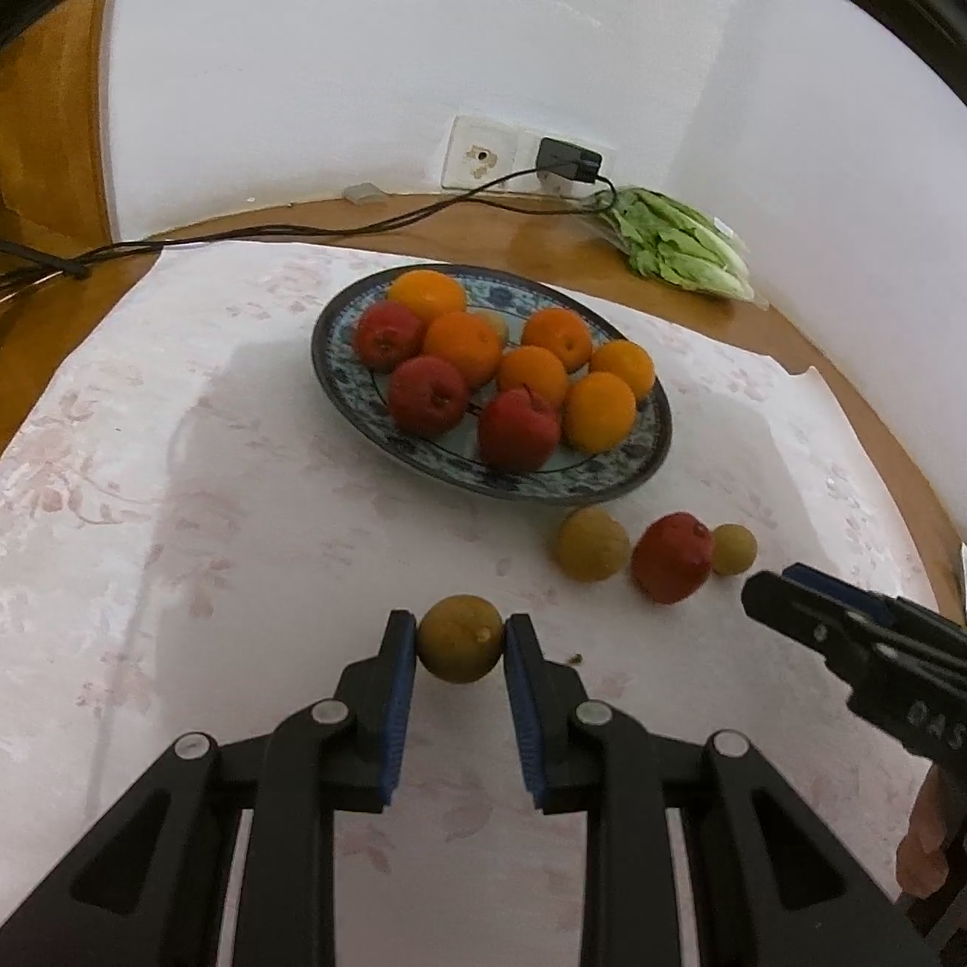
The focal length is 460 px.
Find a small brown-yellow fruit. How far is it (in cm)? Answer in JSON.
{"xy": [461, 638], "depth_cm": 11.1}
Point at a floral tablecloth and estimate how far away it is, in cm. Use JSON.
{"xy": [140, 521], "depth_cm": 13.7}
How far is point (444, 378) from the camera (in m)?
0.162
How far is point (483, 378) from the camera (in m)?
0.184
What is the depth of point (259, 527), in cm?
14.8
